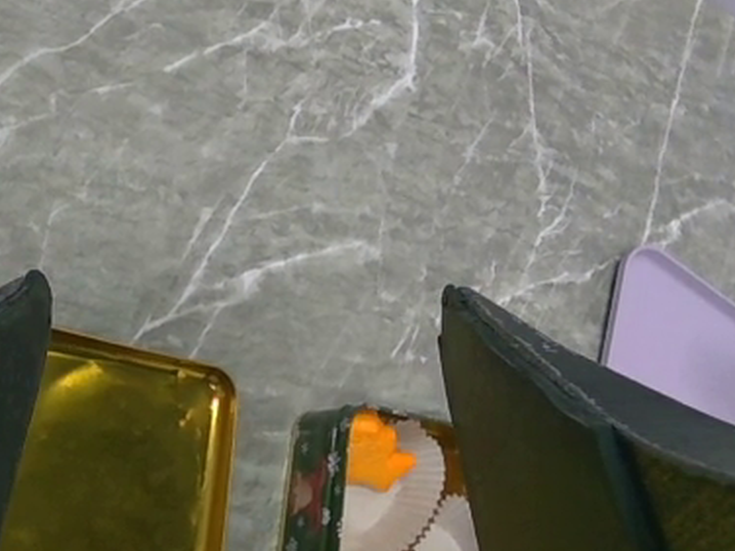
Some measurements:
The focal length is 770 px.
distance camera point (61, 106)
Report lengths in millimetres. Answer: 383 millimetres or so.
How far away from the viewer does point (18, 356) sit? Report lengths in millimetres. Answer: I'd say 128 millimetres.
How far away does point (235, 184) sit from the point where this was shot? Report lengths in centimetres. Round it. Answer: Looks like 43 centimetres.
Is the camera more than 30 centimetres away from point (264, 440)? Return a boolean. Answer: true
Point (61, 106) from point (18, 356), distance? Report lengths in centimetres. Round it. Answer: ~29 centimetres
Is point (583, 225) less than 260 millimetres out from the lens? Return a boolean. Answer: false
